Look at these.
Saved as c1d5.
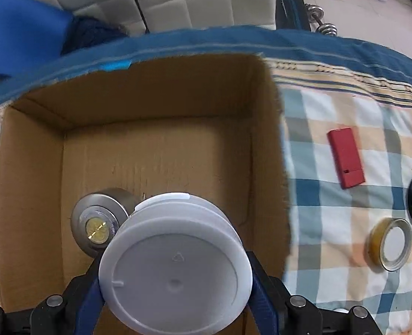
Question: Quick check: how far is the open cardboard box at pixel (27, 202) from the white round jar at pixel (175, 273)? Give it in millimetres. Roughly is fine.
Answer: 225 mm

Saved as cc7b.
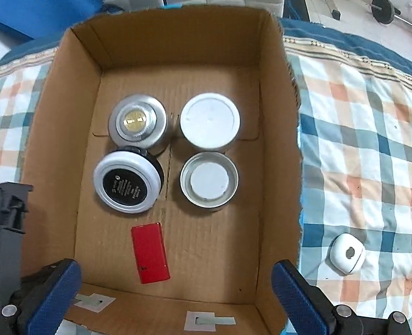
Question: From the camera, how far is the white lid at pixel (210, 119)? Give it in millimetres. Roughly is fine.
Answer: 268 mm

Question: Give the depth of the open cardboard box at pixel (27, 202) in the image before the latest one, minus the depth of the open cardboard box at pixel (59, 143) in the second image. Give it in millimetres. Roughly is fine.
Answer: -37 mm

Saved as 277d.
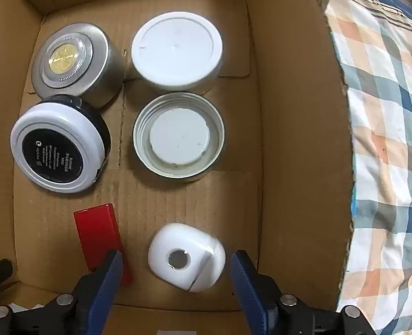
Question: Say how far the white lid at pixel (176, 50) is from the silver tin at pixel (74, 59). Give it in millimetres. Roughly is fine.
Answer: 77 mm

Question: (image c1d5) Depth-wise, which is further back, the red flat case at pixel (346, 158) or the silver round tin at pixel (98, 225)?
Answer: the red flat case

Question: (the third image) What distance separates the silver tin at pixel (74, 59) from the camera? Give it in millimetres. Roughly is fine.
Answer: 137 mm

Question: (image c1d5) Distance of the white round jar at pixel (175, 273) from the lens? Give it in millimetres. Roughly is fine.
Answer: 85 mm

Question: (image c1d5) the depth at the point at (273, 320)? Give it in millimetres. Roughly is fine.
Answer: 65 mm

